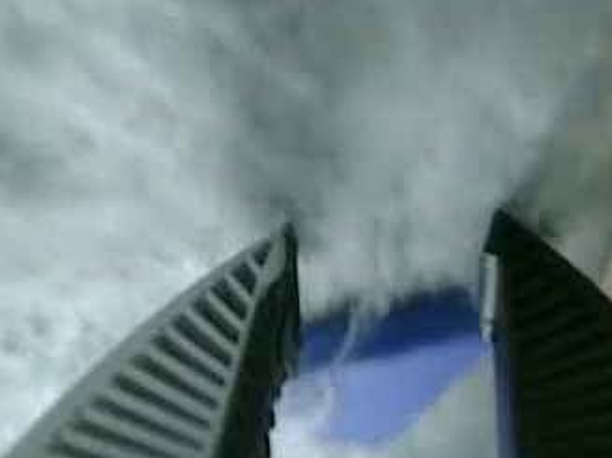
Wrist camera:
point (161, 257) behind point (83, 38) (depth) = 1.2 in
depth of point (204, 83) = 4.0 in
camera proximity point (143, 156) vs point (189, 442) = point (189, 442)
